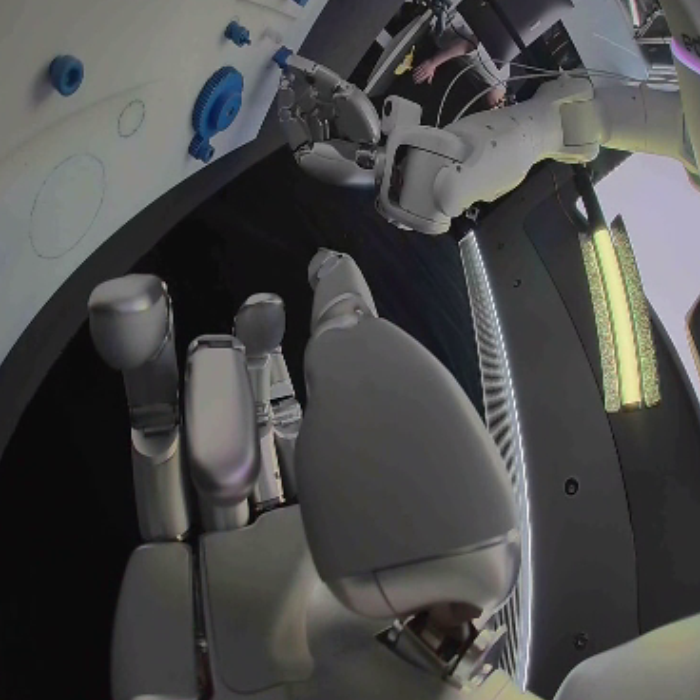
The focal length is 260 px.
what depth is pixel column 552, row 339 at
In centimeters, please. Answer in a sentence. From the viewpoint of this photo, pixel column 552, row 339 is 152.0 centimeters away.
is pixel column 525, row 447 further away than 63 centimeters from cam Yes
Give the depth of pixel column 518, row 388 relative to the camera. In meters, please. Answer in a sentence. From the viewpoint of this photo, pixel column 518, row 388 is 1.638 meters away.
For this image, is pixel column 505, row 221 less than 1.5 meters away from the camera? No
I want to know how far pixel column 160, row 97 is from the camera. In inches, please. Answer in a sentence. The depth of pixel column 160, row 97 is 4.5 inches.
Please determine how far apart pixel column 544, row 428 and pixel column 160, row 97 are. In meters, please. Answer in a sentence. A straight line from pixel column 544, row 428 to pixel column 160, row 97 would be 1.940 meters long.
